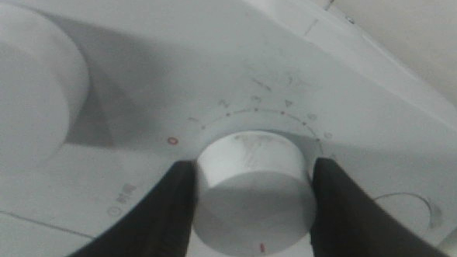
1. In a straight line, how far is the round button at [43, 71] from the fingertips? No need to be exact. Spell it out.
Sixty-seven millimetres
